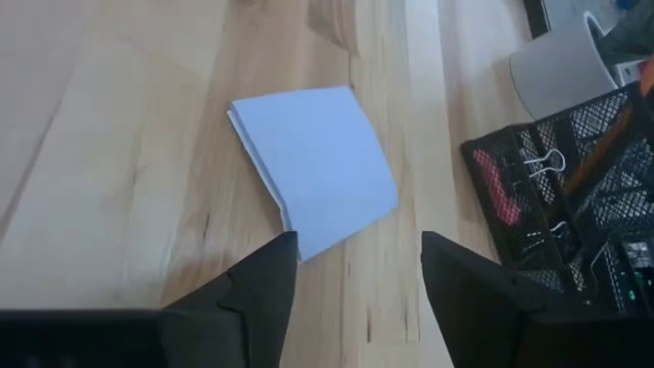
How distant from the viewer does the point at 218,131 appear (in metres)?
0.138

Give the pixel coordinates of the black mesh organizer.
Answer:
(572, 194)

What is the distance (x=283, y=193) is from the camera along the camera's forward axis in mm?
142

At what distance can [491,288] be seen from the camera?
68 mm

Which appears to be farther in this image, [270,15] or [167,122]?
[270,15]

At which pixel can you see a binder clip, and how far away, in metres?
(541, 163), 0.260 metres

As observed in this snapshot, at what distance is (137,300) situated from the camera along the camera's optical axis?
0.106 metres

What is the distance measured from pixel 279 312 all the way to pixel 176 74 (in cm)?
10.5

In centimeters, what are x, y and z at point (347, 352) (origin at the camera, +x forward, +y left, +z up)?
(14.7, -0.9, -7.4)

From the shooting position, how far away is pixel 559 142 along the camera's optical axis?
0.830 ft

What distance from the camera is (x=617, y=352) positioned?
0.042 meters

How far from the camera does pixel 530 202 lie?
0.230 meters

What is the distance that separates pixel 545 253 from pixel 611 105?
11.1cm

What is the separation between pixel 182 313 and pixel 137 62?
120mm

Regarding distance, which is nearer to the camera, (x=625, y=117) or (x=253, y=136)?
(x=253, y=136)

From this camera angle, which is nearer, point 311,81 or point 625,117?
point 311,81

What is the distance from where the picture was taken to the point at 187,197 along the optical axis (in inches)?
4.87

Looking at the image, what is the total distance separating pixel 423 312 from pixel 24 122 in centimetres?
19.0

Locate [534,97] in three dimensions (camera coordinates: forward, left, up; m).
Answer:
(0.355, -0.223, 0.095)
